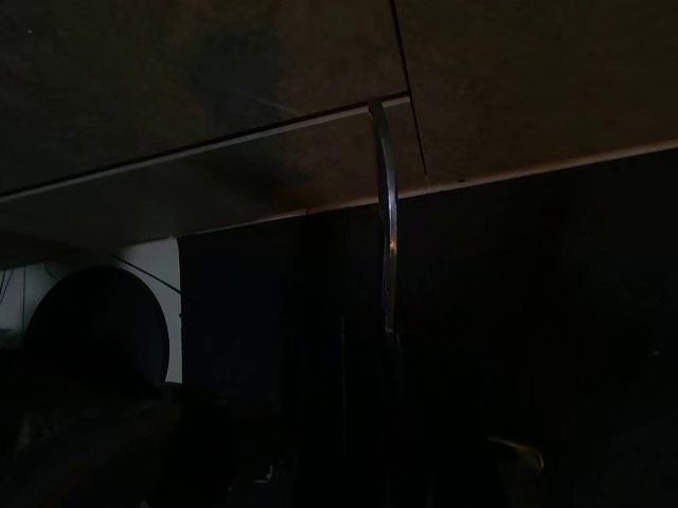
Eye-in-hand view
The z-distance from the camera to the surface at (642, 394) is 538 mm.
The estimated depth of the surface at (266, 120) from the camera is 366 mm.
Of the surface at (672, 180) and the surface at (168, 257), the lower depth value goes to the surface at (672, 180).
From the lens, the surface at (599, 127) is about 463 mm away.
